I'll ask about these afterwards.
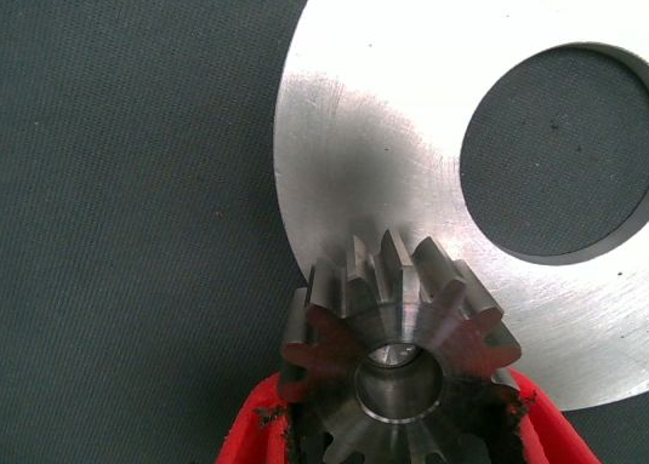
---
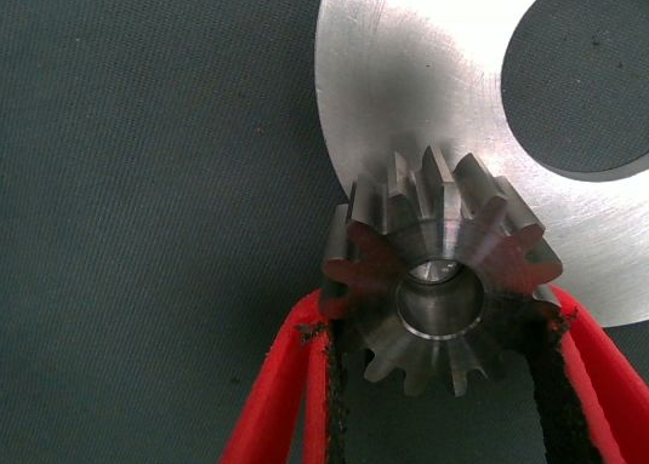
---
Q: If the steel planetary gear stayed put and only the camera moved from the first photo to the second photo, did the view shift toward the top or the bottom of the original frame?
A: the bottom
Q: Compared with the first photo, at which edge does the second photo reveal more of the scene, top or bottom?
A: bottom
